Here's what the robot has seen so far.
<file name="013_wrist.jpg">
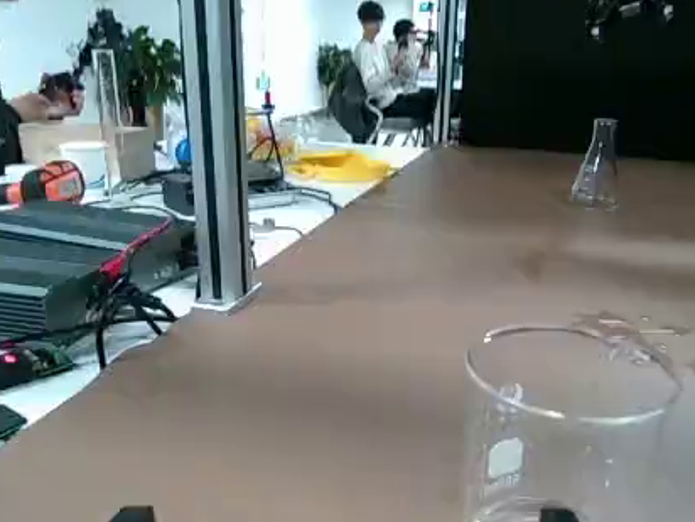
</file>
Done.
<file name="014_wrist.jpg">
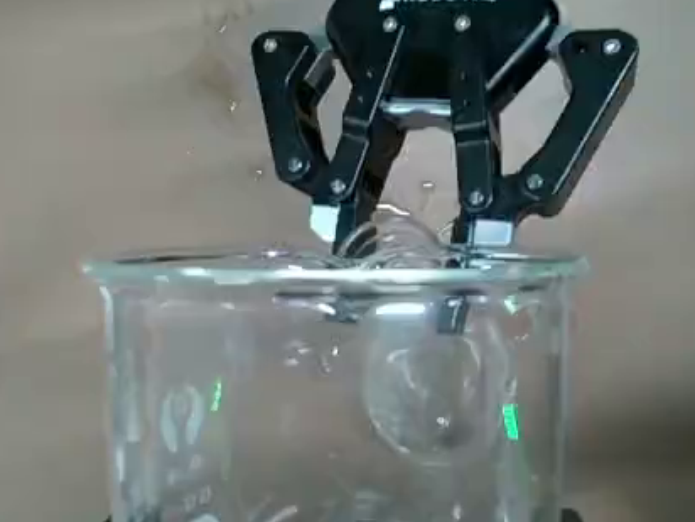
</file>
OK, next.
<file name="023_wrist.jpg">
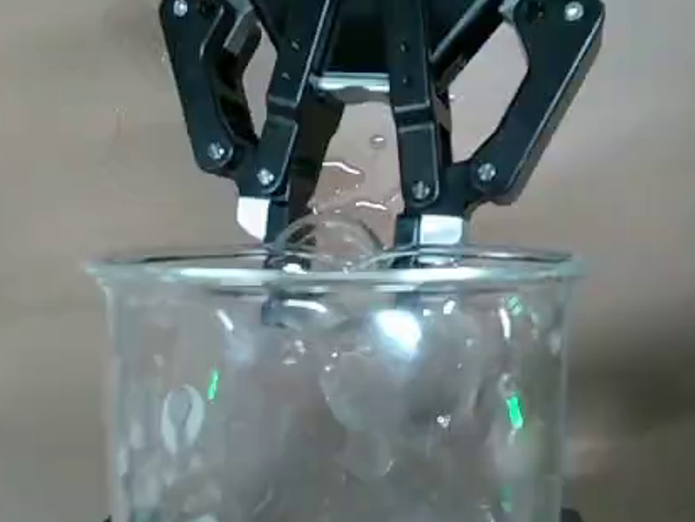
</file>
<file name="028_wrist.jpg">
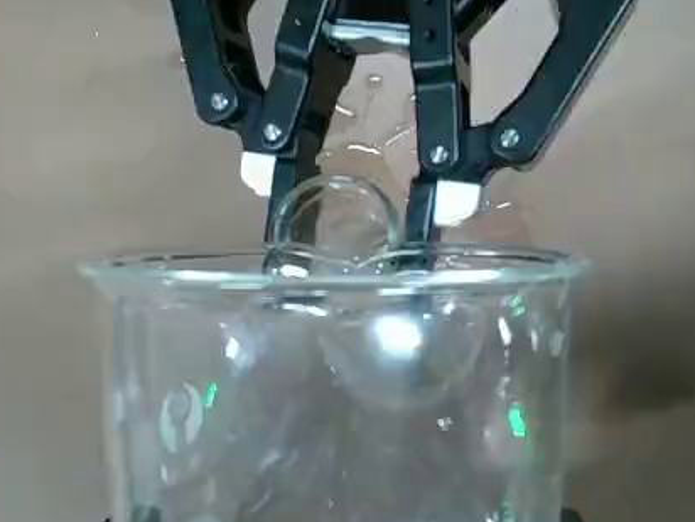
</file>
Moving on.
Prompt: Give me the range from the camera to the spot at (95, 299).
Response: about 1.1 feet

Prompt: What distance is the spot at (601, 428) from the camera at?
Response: about 1.0 feet

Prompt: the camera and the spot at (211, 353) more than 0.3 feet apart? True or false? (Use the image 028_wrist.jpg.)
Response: true

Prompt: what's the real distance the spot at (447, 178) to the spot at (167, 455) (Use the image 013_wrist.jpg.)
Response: about 3.2 feet

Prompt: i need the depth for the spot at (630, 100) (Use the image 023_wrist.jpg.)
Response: about 1.3 feet

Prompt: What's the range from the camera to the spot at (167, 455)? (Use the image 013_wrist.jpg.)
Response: about 1.4 feet

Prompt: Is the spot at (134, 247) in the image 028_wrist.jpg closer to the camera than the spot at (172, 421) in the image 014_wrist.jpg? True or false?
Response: false

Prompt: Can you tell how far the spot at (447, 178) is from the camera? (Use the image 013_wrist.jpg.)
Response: about 4.3 feet

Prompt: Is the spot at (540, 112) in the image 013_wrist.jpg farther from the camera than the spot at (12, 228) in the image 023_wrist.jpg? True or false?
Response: true

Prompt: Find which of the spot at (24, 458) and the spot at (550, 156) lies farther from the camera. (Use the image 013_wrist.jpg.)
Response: the spot at (550, 156)

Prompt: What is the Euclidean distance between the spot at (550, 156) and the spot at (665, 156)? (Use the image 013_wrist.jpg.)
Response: about 0.9 feet

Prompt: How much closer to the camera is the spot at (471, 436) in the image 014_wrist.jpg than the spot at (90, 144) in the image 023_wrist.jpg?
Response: 0.6 feet

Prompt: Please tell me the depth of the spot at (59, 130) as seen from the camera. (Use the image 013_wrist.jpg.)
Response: about 3.9 feet

